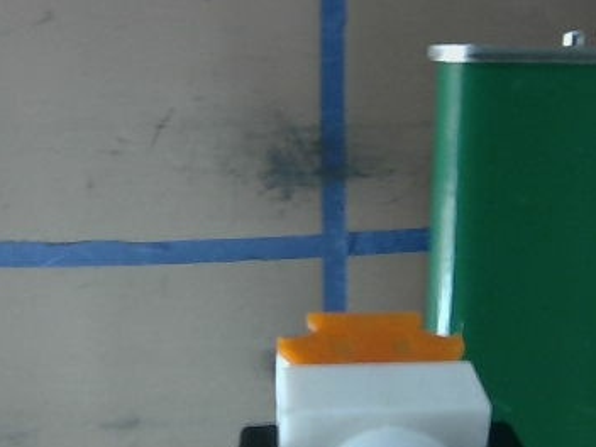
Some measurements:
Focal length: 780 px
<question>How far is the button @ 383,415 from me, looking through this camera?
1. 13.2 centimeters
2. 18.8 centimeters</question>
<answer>1. 13.2 centimeters</answer>
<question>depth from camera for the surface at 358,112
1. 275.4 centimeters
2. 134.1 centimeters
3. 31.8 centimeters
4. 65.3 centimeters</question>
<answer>3. 31.8 centimeters</answer>
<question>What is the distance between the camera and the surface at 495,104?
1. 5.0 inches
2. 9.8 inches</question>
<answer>2. 9.8 inches</answer>
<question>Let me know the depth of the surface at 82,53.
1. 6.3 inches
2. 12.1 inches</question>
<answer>2. 12.1 inches</answer>
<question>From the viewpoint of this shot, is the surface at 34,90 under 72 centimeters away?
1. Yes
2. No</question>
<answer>1. Yes</answer>
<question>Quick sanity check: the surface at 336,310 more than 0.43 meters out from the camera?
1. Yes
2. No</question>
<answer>2. No</answer>
